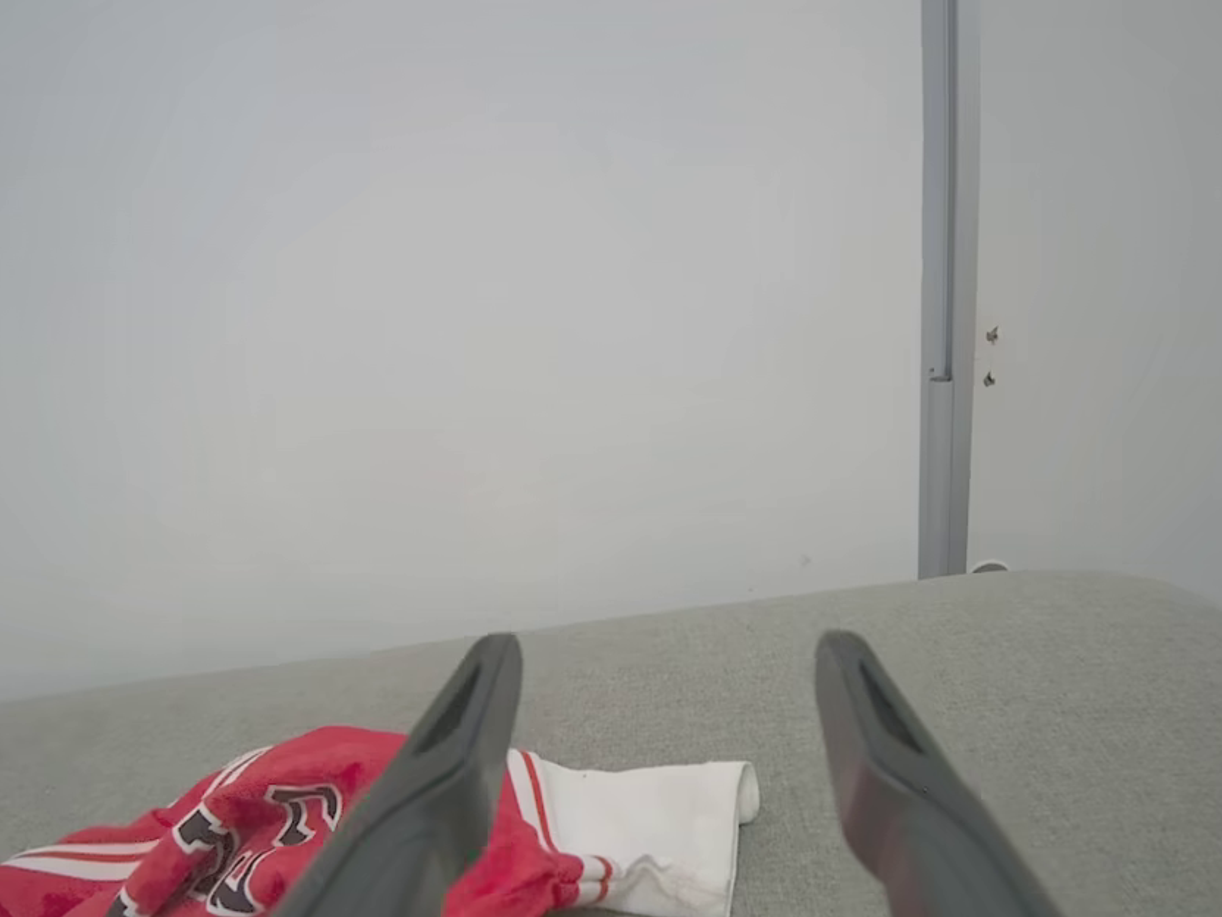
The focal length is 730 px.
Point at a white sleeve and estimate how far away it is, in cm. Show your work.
Pixel: (648, 820)
Edge pixels: (627, 911), (634, 770)
Apparent size = sqrt((634 - 627)**2 + (911 - 770)**2) = 141 px
Real size ~ 5.3 cm
Distance from the camera = focal length * real size / apparent size = 730 * 5.3 / 141 = 27.4 cm
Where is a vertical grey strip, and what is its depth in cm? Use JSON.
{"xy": [949, 277], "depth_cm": 60.5}
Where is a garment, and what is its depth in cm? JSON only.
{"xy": [119, 901], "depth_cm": 22.7}
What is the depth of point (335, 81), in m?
0.494
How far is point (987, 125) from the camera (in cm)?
56.8
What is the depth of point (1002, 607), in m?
0.437
